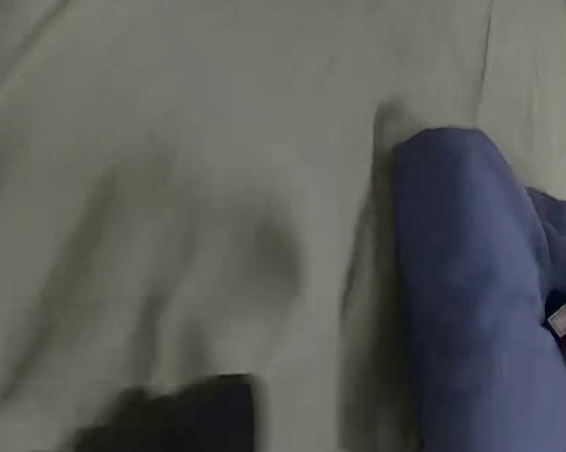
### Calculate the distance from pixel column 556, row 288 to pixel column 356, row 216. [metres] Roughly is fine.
Estimated: 0.16 metres.

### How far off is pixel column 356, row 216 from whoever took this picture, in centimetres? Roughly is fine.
Estimated at 18 centimetres.

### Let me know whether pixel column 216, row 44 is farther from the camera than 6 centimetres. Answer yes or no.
yes

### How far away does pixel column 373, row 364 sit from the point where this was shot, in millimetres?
I'd say 166 millimetres.

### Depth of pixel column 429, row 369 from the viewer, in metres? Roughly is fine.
Its depth is about 0.15 metres.

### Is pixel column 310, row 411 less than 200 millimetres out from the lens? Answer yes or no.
yes

